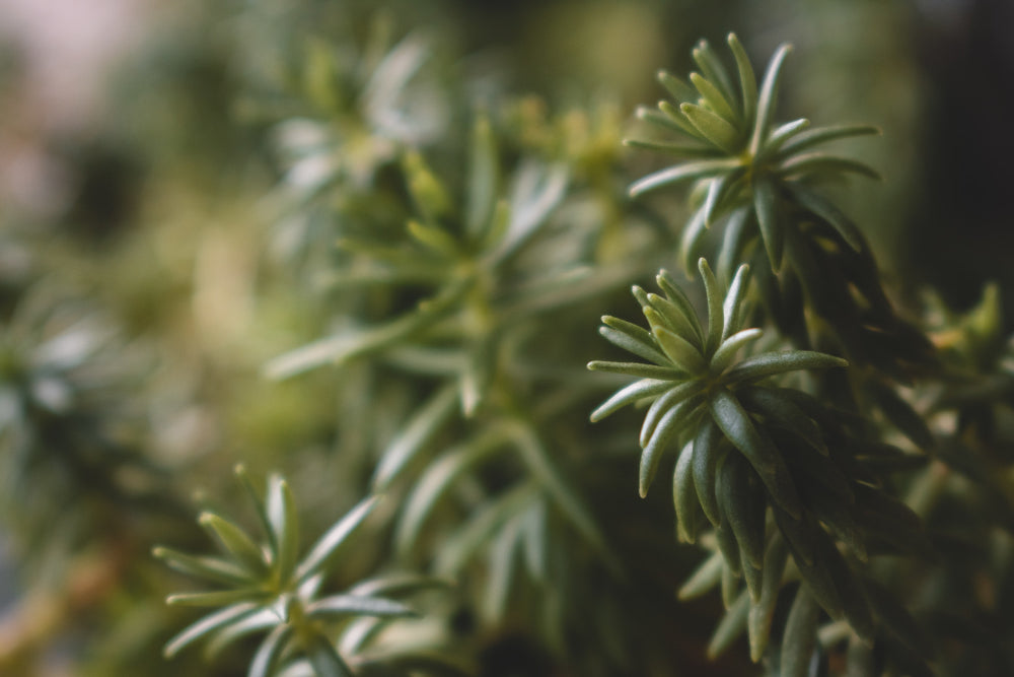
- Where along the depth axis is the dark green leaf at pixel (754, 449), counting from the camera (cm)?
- 13.3 cm from the camera.
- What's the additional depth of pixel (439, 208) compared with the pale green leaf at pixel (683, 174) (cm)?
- It's 4.2 cm farther away.
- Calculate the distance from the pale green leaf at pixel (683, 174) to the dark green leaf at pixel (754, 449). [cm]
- Somewhere around 4.2 cm.
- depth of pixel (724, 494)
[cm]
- Roughly 13.8 cm.
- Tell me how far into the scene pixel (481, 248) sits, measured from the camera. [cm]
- Close to 20.1 cm.
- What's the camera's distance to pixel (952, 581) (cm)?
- The depth is 17.4 cm.
